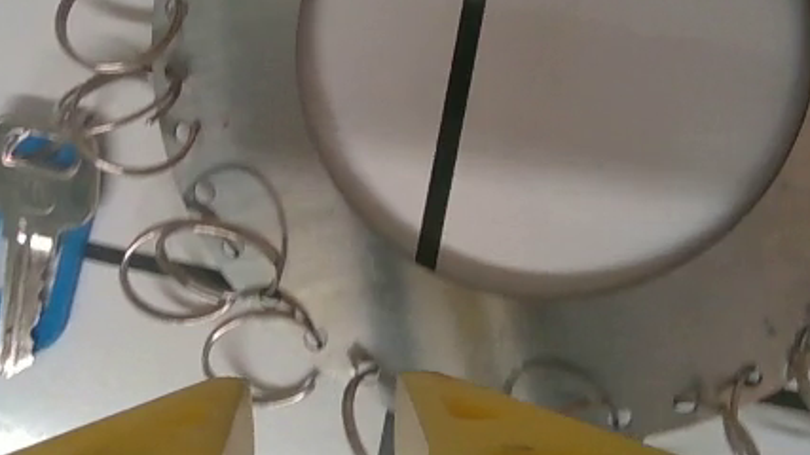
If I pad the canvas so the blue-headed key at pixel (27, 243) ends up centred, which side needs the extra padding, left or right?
left

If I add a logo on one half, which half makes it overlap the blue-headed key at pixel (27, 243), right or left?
left

